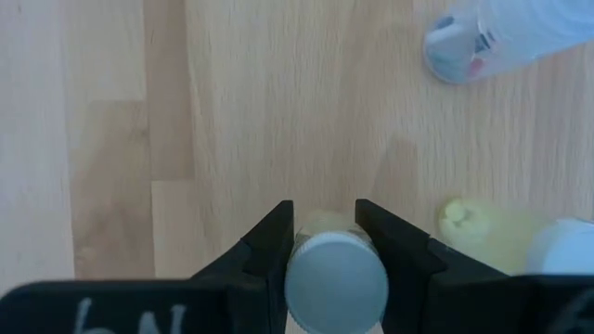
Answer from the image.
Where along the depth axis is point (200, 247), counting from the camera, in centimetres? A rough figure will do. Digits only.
19

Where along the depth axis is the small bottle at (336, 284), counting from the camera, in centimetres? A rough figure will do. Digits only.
7

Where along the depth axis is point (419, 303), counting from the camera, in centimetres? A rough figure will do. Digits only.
6

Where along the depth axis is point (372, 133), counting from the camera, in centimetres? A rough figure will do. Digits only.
14

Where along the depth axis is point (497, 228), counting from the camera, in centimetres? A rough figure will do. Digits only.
13

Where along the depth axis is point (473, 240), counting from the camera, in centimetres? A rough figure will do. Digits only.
13

